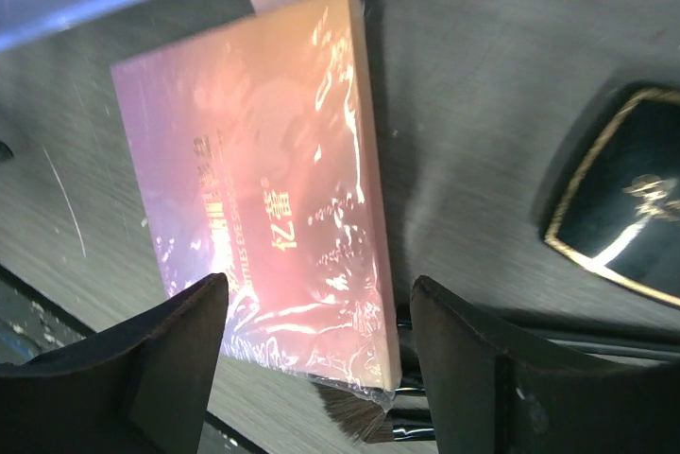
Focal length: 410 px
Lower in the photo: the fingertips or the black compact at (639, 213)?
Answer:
The fingertips
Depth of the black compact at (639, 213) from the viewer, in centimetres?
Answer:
13.7
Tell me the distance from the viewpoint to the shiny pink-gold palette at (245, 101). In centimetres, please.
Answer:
18.4
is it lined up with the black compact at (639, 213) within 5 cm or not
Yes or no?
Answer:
No
